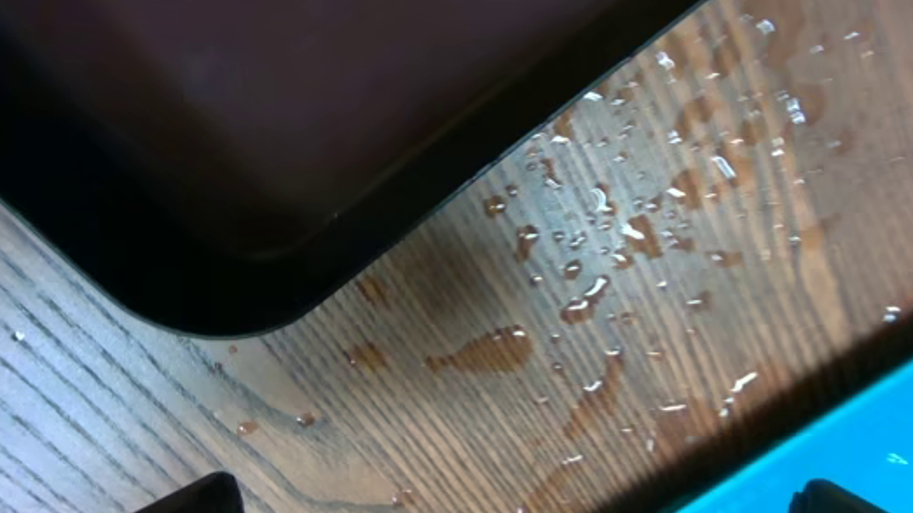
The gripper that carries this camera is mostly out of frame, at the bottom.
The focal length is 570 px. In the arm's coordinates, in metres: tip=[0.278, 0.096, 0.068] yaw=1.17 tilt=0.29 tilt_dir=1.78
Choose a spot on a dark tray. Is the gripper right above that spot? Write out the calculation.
Dark tray: at (215, 239)
Spot straight below the gripper: (453, 344)
Error right in the image ≈ -0.059 m
Error up in the image ≈ 0.034 m
Image right, in the arm's axes = (cos(yaw), sin(yaw)) = (cos(1.17), sin(1.17)) = (0.390, 0.921)
Image up, in the arm's axes = (-sin(yaw), cos(yaw)) = (-0.921, 0.390)
Move = error right · image right + error up · image up = -0.059 · (0.390, 0.921) + 0.034 · (-0.921, 0.390) = (-0.054, -0.041) m
Target = tip + move = (0.278, 0.096) + (-0.054, -0.041) = (0.224, 0.055) m
Distance to move = √((-0.054)² + (-0.041)²) = 0.068 m
Lined up (within 0.02 m)? 0.068 ≥ 0.02, so no
